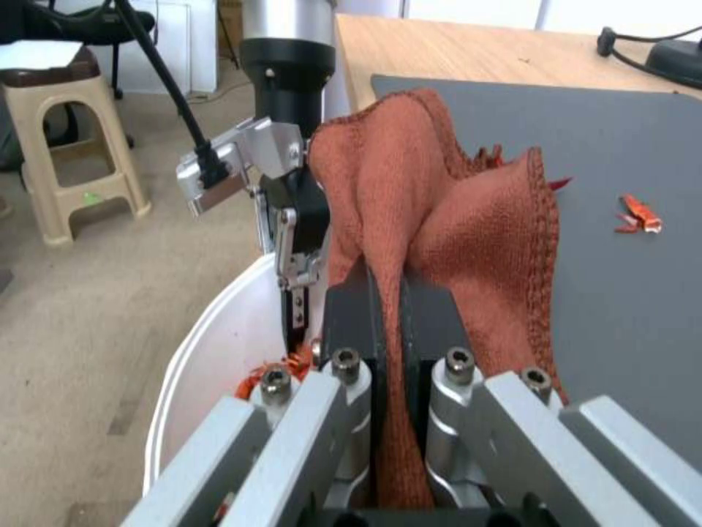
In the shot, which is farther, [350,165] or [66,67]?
[66,67]

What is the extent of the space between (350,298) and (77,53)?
5.128ft

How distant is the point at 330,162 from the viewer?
0.542 feet

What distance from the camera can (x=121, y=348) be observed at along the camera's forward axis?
102.2cm

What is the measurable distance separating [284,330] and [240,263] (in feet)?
3.518

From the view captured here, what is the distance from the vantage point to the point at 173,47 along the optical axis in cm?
230.6

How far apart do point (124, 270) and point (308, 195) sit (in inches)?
48.10

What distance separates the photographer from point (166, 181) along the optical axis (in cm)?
161.8

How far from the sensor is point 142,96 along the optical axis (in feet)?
7.380

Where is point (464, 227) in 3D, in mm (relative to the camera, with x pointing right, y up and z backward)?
(47, 13, -150)

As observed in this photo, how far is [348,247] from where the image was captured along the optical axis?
0.489 ft

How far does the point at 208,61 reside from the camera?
8.239 feet

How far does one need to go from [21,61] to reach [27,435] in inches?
35.02

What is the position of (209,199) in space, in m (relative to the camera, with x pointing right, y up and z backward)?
(-0.092, 0.034, -0.229)

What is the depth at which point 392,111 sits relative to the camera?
16.6cm

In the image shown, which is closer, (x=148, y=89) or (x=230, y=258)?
(x=230, y=258)

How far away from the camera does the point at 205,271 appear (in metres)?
1.260

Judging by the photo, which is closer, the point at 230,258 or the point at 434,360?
the point at 434,360

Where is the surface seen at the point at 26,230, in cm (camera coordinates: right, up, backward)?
(-119.2, 10.9, -130.0)

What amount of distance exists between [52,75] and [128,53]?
1.204 metres

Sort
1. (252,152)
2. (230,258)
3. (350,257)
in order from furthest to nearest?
(230,258) > (252,152) > (350,257)

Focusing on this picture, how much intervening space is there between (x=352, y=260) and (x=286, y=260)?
0.411ft

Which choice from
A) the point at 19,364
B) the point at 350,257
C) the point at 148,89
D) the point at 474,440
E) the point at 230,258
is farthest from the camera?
the point at 148,89
